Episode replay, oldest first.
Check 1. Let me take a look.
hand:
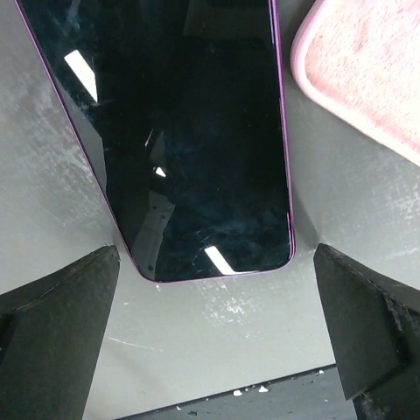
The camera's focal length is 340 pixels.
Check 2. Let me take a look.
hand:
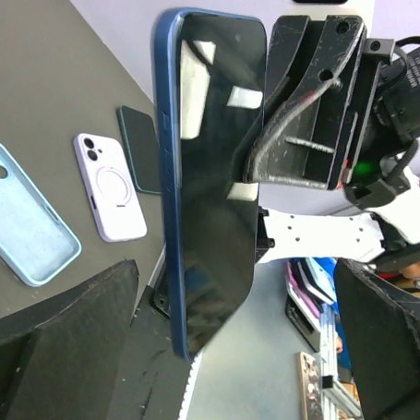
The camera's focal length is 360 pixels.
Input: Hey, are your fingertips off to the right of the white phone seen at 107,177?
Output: yep
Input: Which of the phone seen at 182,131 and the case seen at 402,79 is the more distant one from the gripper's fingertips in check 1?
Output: the case
